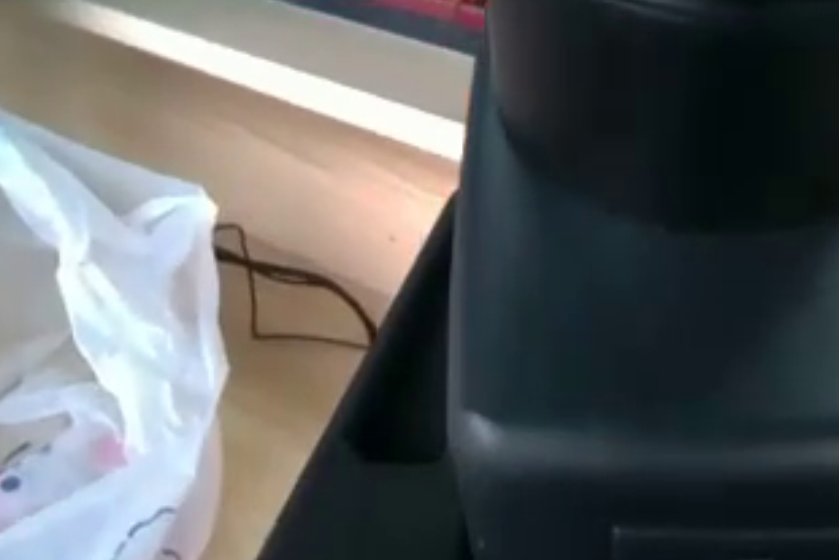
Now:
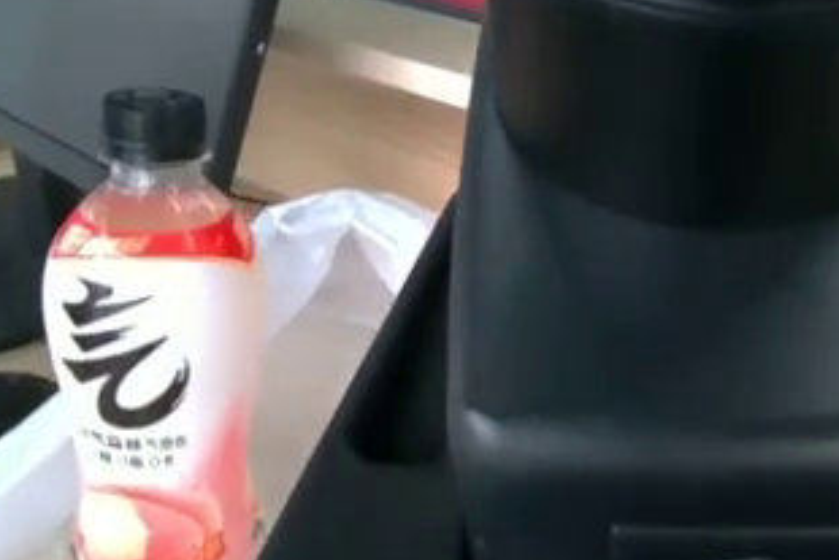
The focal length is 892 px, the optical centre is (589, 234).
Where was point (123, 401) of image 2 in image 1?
out of view
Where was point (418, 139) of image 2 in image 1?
[159, 92]
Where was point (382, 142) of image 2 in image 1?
[131, 95]
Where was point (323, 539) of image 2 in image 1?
on the gripper
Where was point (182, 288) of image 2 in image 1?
out of view
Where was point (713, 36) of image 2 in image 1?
on the gripper
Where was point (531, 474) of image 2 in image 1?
on the gripper
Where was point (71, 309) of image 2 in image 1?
out of view
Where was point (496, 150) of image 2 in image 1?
on the gripper
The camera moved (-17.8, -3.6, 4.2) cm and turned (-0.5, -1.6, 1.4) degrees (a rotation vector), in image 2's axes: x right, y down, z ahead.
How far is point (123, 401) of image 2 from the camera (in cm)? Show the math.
Match in image 1: out of view, so can't triangulate
Depth ≈ 25.8 cm
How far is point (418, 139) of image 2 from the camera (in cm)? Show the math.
Match in image 1: (159, 92)
Lens distortion: small
With the camera's turn undone = (159, 92) rotated by (0.5, 1.6, -1.4) degrees = (185, 96)
Disparity in x = 185 - 418 = -233 px
Pixels from centre = 185 - 589 = -404 px
Depth = (focal length * move right - pixels from centre * move ahead) / disparity = (892 * (-17.8) - (-404) * 4.2) / (-233) = (-15877.6 - (-1696.8)) / (-233) = -14180.8 / (-233) = 60.9 cm
